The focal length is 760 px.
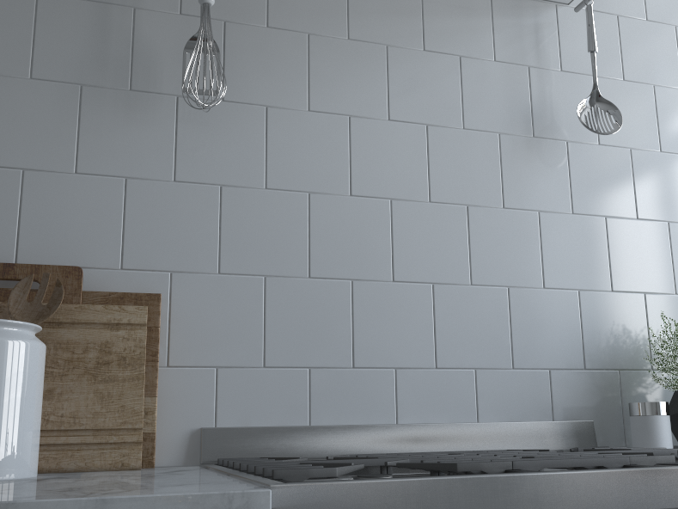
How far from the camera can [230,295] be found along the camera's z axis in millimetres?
1379

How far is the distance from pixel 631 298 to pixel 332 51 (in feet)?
2.69

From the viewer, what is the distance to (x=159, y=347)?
130cm

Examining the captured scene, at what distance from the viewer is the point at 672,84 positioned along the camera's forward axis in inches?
70.3

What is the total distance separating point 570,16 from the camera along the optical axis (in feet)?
5.71

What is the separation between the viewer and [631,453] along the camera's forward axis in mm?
1083

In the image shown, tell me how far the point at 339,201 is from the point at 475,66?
17.8 inches

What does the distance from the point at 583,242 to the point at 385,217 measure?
0.45 meters

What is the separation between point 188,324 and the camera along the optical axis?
4.42ft

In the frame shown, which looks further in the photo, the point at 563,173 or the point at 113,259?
the point at 563,173

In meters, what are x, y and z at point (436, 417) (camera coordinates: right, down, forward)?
(0.18, 0.31, 1.44)

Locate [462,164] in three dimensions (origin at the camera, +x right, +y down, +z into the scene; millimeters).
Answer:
(257, -186, 1574)

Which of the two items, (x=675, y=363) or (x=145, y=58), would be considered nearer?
(x=145, y=58)

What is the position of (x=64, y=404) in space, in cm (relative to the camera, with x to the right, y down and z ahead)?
(-42, 23, 118)

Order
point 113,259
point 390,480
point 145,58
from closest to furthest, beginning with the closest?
point 390,480 → point 113,259 → point 145,58

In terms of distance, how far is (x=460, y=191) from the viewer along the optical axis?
156 centimetres

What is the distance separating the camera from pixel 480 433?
1.44m

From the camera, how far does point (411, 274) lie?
1.49m

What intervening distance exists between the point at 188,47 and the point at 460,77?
0.58 m

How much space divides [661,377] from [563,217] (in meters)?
0.39

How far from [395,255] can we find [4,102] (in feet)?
2.46

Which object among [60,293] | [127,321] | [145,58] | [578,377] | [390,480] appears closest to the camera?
[390,480]

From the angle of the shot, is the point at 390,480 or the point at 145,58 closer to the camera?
the point at 390,480
